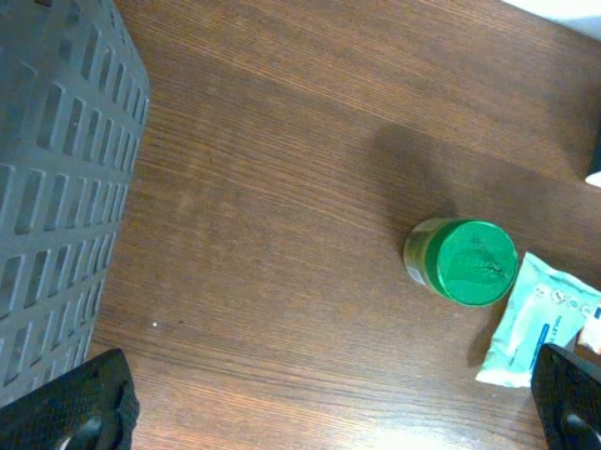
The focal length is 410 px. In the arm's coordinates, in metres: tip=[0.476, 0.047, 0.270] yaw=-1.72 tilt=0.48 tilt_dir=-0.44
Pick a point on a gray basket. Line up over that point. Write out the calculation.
Gray basket: pixel (43, 89)
Where the gripper would land: (288, 263)
Offset right in the image ≈ -0.106 m
Offset up in the image ≈ 0.086 m
Image right, in the arm's axes = (cos(yaw), sin(yaw)) = (cos(-1.72), sin(-1.72)) = (-0.149, -0.989)
Image up, in the arm's axes = (-sin(yaw), cos(yaw)) = (0.989, -0.149)
Move = offset right × image right + offset up × image up = -0.106 × (-0.149, -0.989) + 0.086 × (0.989, -0.149) = (0.101, 0.092) m
Target = tip + move = (0.476, 0.047) + (0.101, 0.092) = (0.577, 0.139) m
Distance to move = √(0.101² + 0.092²) = 0.137 m
Lined up before moving (within 0.02 m)? 0.137 ≥ 0.02, so no
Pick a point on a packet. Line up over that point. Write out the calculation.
Packet: pixel (552, 304)
Where the gripper would land: (288, 263)
Offset right in the image ≈ 0.247 m
Offset up in the image ≈ -0.037 m
Image right, in the arm's axes = (cos(yaw), sin(yaw)) = (cos(-1.72), sin(-1.72)) = (-0.149, -0.989)
Image up, in the arm's axes = (-sin(yaw), cos(yaw)) = (0.989, -0.149)
Move = offset right × image right + offset up × image up = 0.247 × (-0.149, -0.989) + (-0.037) × (0.989, -0.149) = (-0.073, -0.239) m
Target = tip + move = (0.476, 0.047) + (-0.073, -0.239) = (0.403, -0.192) m
Distance to move = √((-0.073)² + (-0.239)²) = 0.250 m
Lined up before moving (within 0.02 m)? 0.250 ≥ 0.02, so no
